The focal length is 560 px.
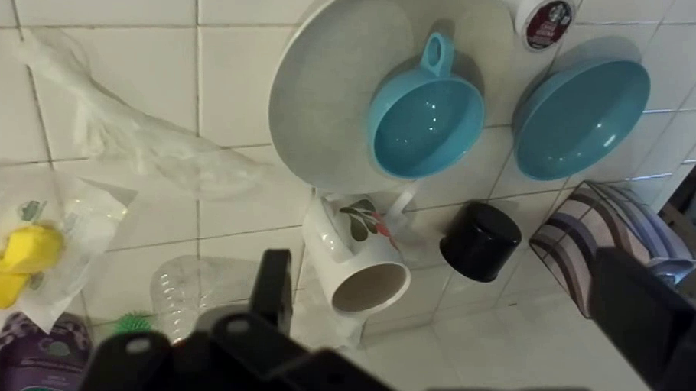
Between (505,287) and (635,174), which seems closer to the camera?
(635,174)

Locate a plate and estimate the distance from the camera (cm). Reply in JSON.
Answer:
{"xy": [326, 94], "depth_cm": 47.3}

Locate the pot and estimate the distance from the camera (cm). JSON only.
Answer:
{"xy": [479, 240], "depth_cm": 60.9}

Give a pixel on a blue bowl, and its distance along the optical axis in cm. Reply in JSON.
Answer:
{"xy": [580, 117], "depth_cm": 58.5}

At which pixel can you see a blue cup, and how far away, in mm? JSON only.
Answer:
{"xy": [429, 117], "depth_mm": 500}

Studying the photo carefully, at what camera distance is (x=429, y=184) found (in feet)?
1.981

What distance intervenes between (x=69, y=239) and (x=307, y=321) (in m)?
0.306

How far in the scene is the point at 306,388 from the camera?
88 mm

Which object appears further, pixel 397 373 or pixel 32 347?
pixel 397 373

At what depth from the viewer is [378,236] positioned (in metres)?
0.521

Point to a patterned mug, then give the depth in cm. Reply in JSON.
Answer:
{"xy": [363, 256], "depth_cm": 50.1}

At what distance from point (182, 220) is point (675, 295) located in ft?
1.479

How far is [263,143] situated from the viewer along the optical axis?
49.3 centimetres

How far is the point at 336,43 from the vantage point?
0.442m

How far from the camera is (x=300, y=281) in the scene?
646mm

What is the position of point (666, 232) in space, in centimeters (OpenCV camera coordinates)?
(37.2, 4.3, 66.3)

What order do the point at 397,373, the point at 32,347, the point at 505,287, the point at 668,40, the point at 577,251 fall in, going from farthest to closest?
the point at 505,287 > the point at 397,373 > the point at 577,251 > the point at 668,40 > the point at 32,347

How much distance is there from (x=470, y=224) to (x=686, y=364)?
52.8cm

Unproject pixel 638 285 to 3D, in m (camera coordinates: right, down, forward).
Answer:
(0.070, 0.022, 0.137)

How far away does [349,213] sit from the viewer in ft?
1.765

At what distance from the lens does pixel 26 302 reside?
0.498 meters

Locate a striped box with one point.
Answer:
(597, 239)

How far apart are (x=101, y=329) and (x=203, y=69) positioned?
32.1cm
